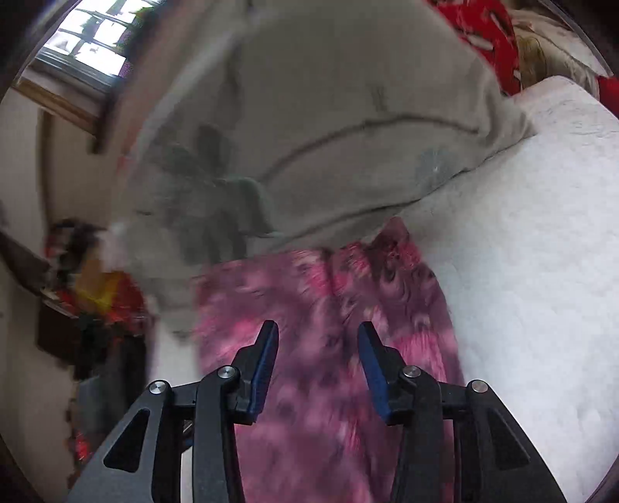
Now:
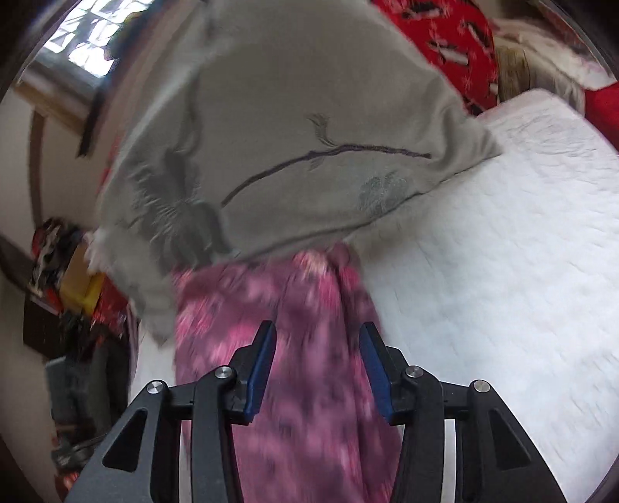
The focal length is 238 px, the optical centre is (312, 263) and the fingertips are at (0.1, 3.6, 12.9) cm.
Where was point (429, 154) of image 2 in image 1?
[477, 129]
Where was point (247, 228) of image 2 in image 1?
[291, 206]
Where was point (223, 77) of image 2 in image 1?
[269, 43]
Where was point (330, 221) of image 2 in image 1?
[383, 196]
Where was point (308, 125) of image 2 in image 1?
[362, 95]
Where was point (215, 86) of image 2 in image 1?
[258, 56]
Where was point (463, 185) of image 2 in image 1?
[506, 162]
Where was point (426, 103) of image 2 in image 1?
[470, 81]
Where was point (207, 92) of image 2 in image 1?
[249, 62]
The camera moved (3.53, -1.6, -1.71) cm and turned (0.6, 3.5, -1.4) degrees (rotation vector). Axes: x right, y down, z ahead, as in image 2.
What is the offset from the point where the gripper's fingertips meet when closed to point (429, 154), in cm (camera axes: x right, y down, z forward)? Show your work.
In image 1: (477, 129)
Lens distortion: too large to triangulate
Depth by eye ≈ 17.6 cm
Right of the camera ≈ 10.3 cm
Down from the camera ≈ -9.6 cm
From the fingertips = (right, down, depth) − fingertips = (10.3, -9.6, 17.6) − (0.1, 3.6, 12.9) = (10.2, -13.2, 4.7) cm
Would the fingertips close on that exact spot? no
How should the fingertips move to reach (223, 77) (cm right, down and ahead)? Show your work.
In image 1: (269, 43)
Lens distortion: too large to triangulate
Depth by eye ≈ 13.9 cm
Right of the camera ≈ -7.3 cm
Down from the camera ≈ -15.2 cm
From the fingertips = (right, down, depth) − fingertips = (-7.3, -15.2, 13.9) − (0.1, 3.6, 12.9) = (-7.4, -18.8, 1.0) cm
Would the fingertips close on that exact spot? no
